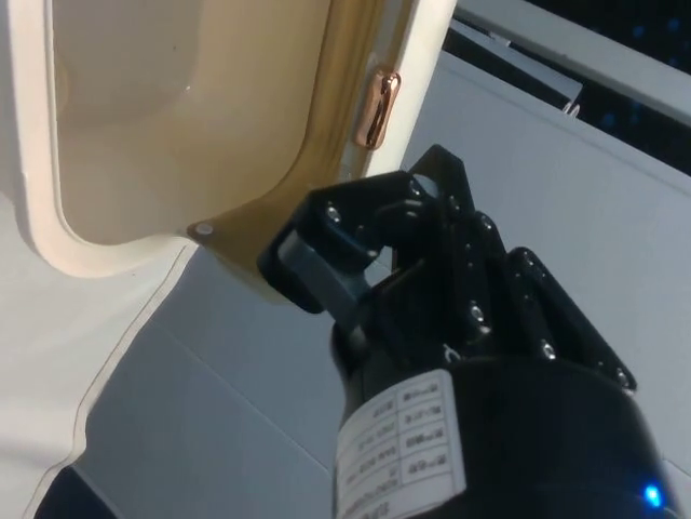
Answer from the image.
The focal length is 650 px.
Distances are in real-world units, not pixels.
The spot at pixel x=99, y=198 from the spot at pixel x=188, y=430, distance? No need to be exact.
~1.1 meters
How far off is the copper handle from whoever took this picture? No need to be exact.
~0.3 meters
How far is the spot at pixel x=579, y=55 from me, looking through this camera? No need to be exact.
~1.8 meters
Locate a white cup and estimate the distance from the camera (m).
No white cup in view
